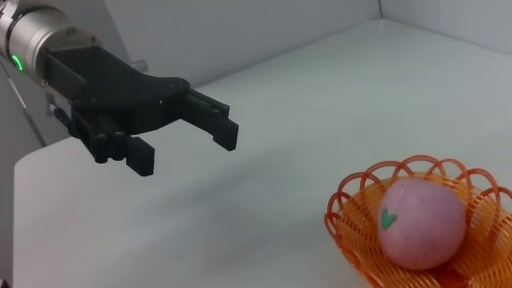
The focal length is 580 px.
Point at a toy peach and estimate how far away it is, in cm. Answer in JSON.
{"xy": [421, 222], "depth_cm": 39.8}
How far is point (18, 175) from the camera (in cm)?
76.6
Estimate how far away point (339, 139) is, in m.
0.633
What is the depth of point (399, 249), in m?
0.404
